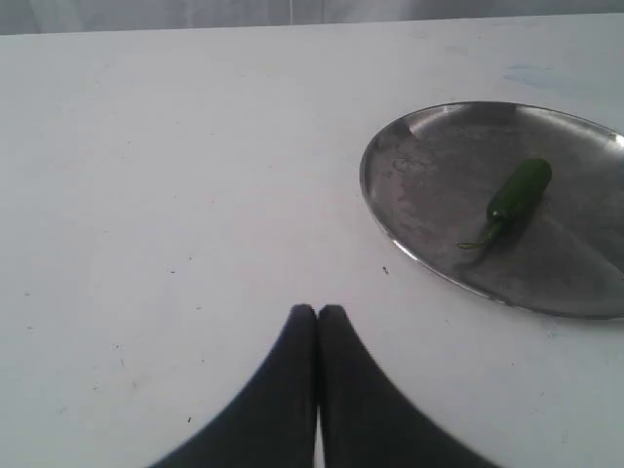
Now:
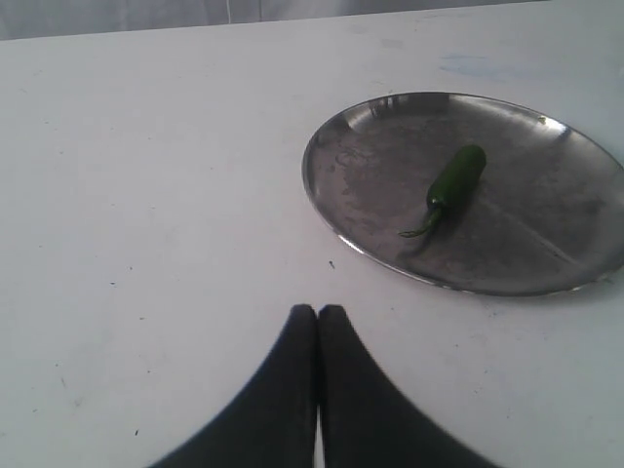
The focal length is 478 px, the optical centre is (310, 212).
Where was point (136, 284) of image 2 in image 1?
[195, 273]
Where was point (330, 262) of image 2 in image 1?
[383, 268]
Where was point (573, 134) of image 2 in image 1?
out of view
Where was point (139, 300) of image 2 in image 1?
[198, 289]
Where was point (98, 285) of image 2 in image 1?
[161, 271]
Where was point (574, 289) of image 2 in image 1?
out of view
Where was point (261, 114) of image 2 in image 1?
[321, 116]
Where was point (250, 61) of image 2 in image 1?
[311, 63]
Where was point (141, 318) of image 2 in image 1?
[199, 306]
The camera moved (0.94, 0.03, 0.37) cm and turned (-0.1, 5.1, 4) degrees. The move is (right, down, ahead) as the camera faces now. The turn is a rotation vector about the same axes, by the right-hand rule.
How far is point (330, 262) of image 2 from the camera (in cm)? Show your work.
In image 1: (383, 268)
Lens distortion: small
Without the rotation = (383, 268) rotated by (0.1, -5.1, -4) degrees = (344, 263)
Shift in x = 344 − 330 = 14 px
Pixels from centre = 344 − 310 = 34 px
Depth = (focal length × move right − pixels from centre × move ahead) / shift = (478 × 0.94 − 34 × 0.37) / 14 = (449.32 − 12.58) / 14 = 436.74 / 14 = 31.2 cm
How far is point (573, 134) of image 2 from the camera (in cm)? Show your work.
In image 1: out of view, so can't triangulate
Depth by eye ≈ 42.3 cm
